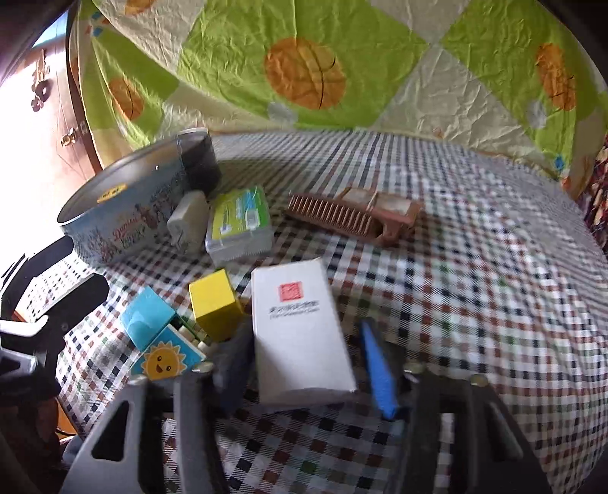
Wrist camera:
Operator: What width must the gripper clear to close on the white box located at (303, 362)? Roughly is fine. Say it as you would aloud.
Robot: Four centimetres.
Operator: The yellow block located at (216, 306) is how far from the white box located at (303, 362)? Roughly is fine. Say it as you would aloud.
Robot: Five centimetres.
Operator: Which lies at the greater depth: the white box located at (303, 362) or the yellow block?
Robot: The yellow block.
